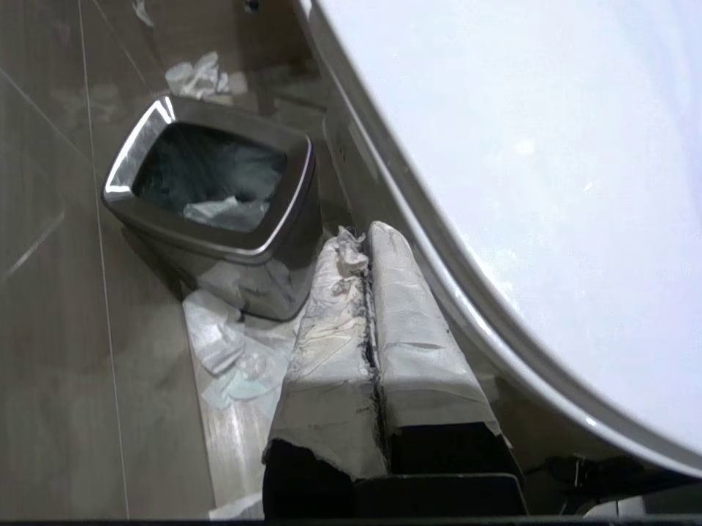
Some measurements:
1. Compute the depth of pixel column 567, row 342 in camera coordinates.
32.9 centimeters.
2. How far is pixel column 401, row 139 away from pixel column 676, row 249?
20.7 centimeters.
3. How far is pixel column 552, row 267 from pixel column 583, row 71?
15.7 centimeters.
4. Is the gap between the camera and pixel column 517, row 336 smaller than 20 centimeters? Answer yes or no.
No.
